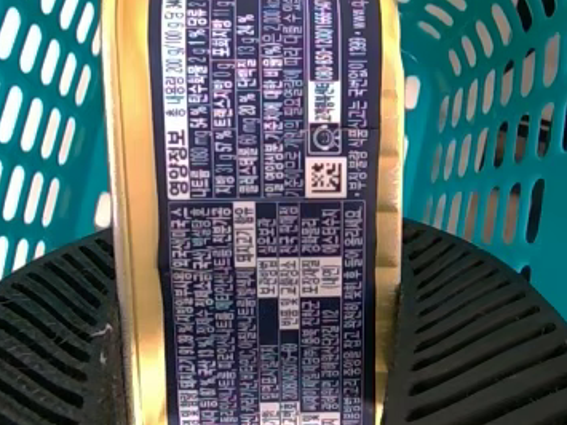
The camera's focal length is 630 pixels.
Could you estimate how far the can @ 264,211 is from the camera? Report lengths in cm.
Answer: about 10.5 centimetres
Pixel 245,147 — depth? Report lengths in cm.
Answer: about 10.4 centimetres
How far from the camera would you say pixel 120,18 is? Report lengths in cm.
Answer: about 10.1 centimetres
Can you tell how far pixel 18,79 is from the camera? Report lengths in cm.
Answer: about 29.0 centimetres
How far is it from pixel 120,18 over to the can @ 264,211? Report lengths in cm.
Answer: about 3.8 centimetres
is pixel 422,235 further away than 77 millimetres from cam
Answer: yes
